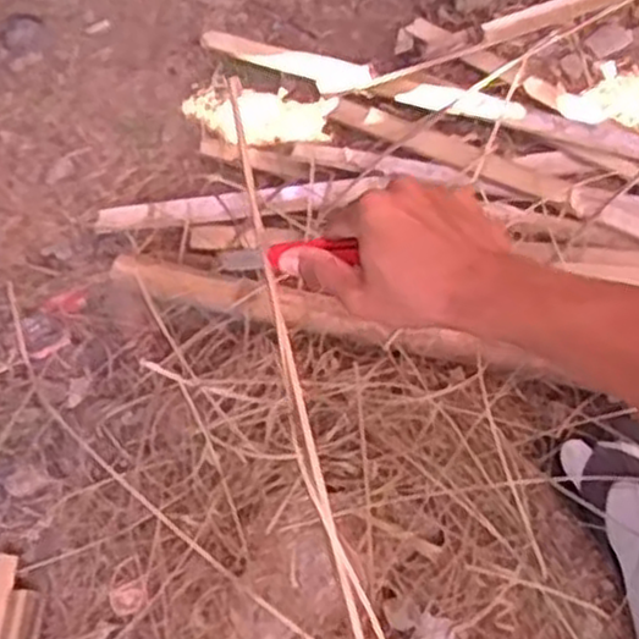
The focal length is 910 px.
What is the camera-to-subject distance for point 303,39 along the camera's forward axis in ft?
3.784

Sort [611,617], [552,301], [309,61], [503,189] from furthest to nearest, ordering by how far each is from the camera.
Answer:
[309,61] → [503,189] → [611,617] → [552,301]

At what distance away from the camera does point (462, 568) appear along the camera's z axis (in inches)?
31.34

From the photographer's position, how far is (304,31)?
118.1 cm

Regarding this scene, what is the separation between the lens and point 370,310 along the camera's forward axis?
531 mm

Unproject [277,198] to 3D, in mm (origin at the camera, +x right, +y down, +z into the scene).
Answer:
(-43, -135, 1041)

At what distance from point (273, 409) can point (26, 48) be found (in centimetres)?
67.8

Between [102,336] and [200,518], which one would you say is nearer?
[200,518]

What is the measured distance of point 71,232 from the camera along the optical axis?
3.626 ft

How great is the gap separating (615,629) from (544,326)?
0.442 m

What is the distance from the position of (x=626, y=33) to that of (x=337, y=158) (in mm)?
406

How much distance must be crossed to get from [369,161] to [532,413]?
13.79 inches

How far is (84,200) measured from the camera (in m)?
1.129

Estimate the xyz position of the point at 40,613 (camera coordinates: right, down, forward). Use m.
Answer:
(-0.253, 0.273, 0.878)

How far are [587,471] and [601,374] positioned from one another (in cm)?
38.2

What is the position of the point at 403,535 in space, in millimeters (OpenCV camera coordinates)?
(76, 192, 802)

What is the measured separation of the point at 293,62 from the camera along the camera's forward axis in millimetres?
1100

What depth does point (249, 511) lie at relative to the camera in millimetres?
848

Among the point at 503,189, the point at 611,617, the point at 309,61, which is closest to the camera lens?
the point at 611,617

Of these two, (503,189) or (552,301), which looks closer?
(552,301)

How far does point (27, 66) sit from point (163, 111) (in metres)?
0.218

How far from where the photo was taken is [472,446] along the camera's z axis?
2.660ft

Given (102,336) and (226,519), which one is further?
(102,336)
